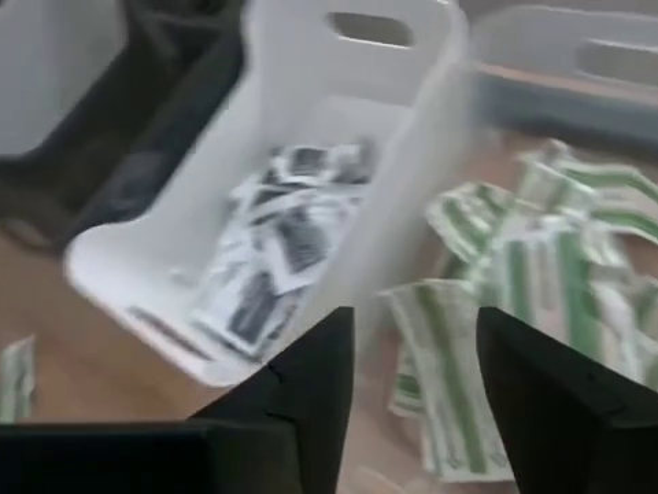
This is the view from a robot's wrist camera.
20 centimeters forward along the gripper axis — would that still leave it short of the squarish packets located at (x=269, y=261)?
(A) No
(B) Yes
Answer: A
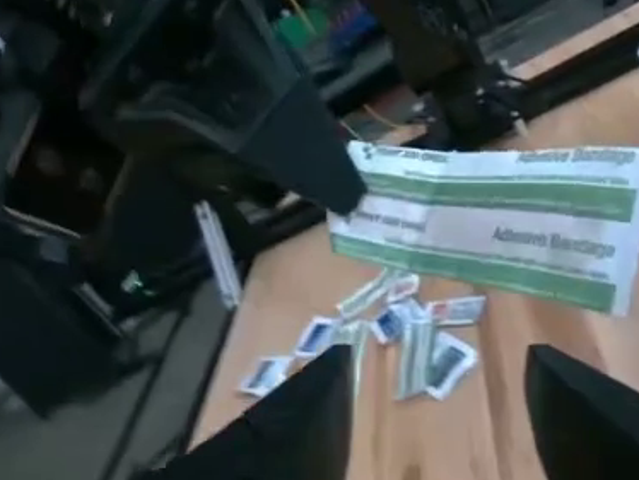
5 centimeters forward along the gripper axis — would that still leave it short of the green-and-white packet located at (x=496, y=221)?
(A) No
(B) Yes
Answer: A
